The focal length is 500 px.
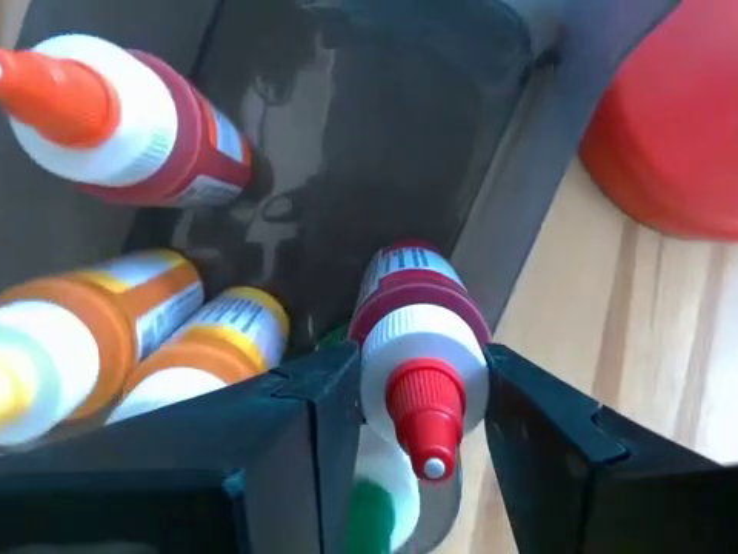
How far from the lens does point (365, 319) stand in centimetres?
11.1

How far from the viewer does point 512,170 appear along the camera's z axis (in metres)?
0.203

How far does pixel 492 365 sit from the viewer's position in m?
0.092

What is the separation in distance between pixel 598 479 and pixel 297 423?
38 millimetres

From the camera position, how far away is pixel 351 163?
195 millimetres

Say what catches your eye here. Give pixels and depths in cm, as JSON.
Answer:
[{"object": "red-capped food coloring bottle", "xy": [406, 347], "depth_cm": 9.5}]

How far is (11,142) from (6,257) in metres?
0.043

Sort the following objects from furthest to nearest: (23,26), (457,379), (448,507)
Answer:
(448,507) > (23,26) > (457,379)

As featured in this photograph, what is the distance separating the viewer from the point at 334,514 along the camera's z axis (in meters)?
0.074

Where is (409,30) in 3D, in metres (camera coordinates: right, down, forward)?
(0.016, -0.095, 0.192)

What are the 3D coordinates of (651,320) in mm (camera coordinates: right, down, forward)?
(126, 20, 220)

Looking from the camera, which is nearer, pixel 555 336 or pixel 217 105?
pixel 217 105

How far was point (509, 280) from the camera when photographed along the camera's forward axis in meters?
0.208

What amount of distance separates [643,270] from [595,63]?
90mm

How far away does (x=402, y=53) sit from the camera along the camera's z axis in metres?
0.193

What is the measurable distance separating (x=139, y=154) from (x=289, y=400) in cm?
6.3

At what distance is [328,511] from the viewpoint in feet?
0.225

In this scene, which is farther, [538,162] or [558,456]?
[538,162]
